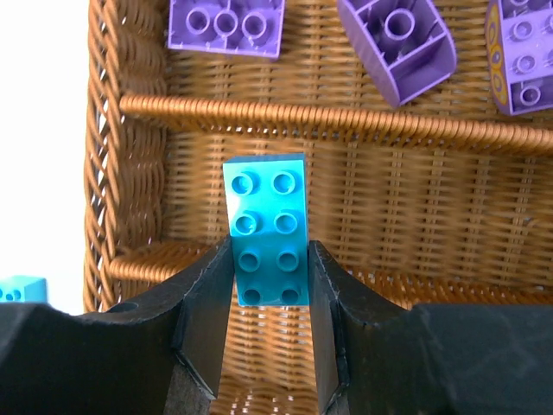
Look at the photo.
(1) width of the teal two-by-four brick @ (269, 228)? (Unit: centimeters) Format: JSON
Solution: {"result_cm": 3.1}
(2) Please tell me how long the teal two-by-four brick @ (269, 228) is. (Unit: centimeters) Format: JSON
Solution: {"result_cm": 6.3}
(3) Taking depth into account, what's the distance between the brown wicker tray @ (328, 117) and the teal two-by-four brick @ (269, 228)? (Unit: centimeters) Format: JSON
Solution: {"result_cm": 5.9}
